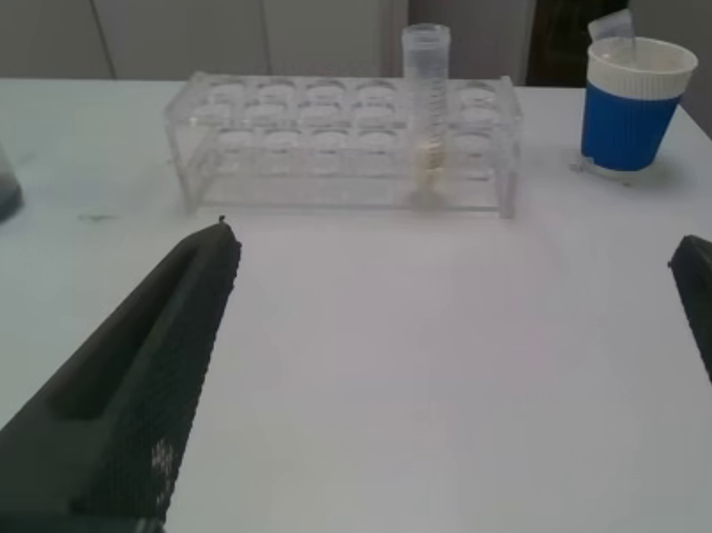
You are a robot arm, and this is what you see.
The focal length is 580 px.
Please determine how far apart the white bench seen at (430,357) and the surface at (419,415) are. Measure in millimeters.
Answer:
38 millimeters
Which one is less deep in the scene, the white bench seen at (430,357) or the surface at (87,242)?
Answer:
the white bench seen at (430,357)
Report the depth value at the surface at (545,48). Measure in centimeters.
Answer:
264.0 centimeters
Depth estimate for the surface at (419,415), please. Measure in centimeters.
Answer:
27.9 centimeters
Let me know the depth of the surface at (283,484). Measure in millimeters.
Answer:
255 millimeters
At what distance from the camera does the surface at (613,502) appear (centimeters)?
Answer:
23.7 centimeters
